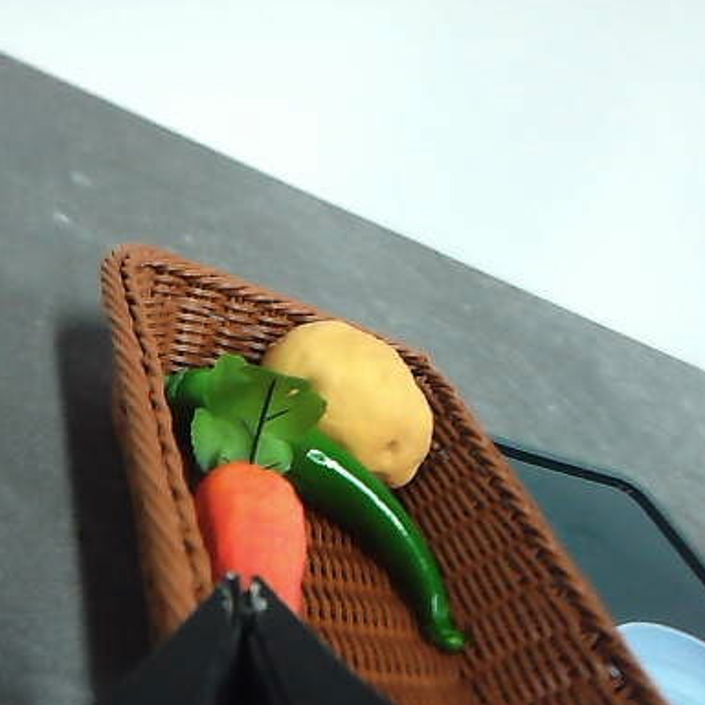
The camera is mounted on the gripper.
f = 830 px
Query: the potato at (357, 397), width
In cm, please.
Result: 5.1 centimetres
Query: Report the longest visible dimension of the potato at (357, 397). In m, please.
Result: 0.085 metres
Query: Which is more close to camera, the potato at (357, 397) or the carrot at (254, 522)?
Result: the carrot
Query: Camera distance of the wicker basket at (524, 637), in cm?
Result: 33.6 centimetres
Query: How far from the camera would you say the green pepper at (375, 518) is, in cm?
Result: 35.7 centimetres
